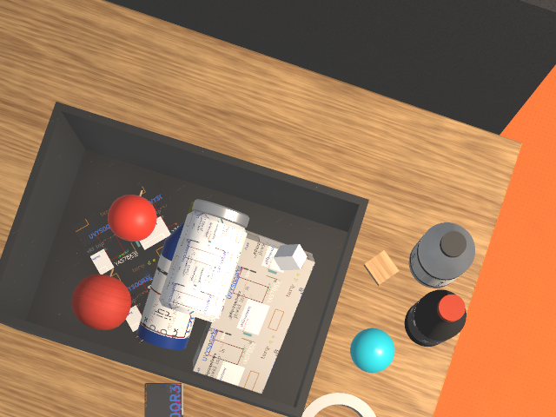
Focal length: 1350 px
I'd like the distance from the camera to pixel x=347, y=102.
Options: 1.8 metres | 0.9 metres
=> 1.8 metres
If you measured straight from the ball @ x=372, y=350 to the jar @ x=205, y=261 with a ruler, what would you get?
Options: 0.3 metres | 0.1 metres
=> 0.3 metres
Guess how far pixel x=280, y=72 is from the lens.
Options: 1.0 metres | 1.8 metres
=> 1.8 metres
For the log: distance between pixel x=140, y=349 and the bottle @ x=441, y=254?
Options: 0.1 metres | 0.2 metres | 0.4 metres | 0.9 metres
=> 0.4 metres
